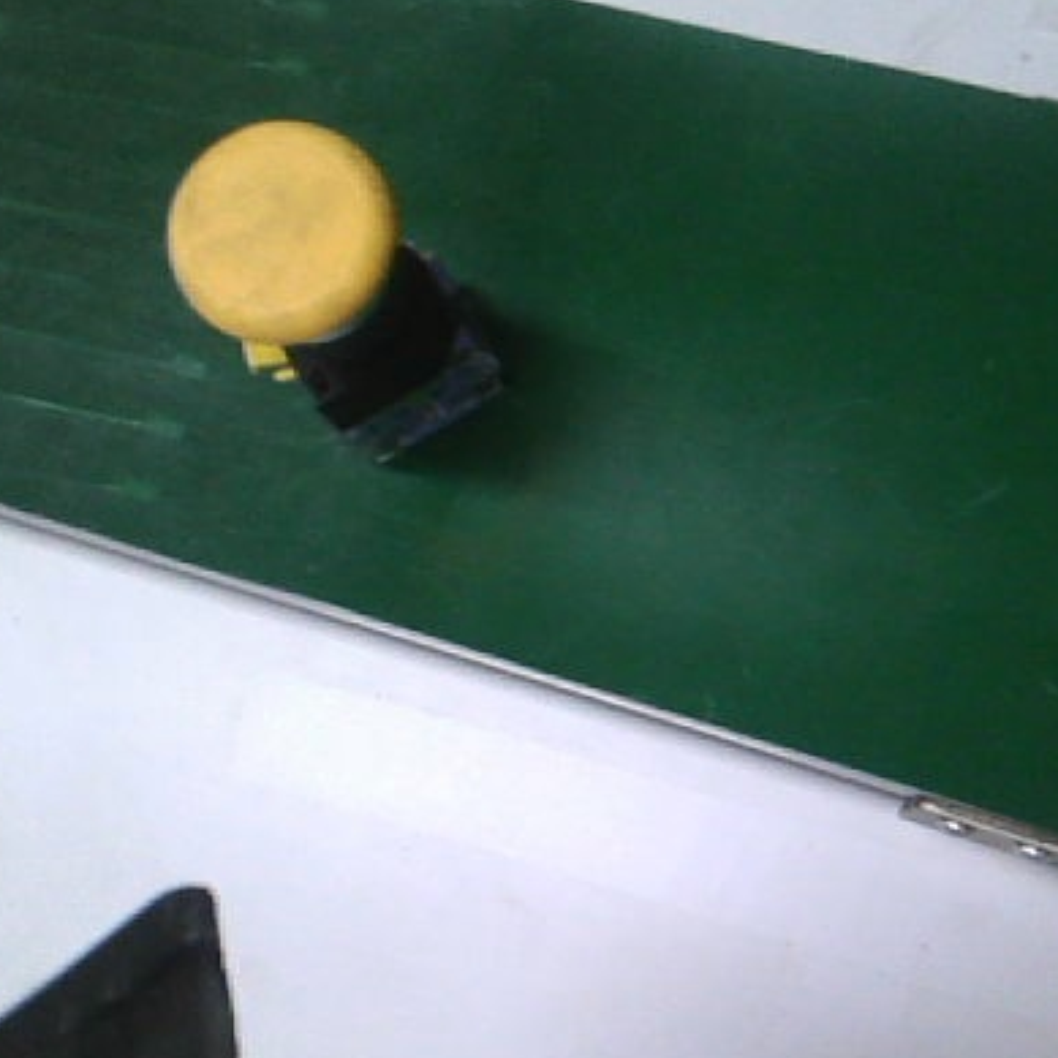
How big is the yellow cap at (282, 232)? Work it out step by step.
True span ≈ 3.9 cm
Edges: (169, 232), (398, 232)
Apparent span = 398 − 169 = 229 px
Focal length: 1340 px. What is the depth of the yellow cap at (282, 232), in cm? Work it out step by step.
Distance from the camera = focal length × true span ÷ apparent span = 1340 × 3.9 ÷ 229 = 22.8 cm
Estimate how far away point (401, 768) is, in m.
0.353
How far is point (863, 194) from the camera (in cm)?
28.8
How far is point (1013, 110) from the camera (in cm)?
28.6
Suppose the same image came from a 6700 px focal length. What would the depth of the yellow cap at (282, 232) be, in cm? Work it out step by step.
Distance from the camera = focal length × true span ÷ apparent span = 6700 × 3.9 ÷ 229 = 114.1 cm
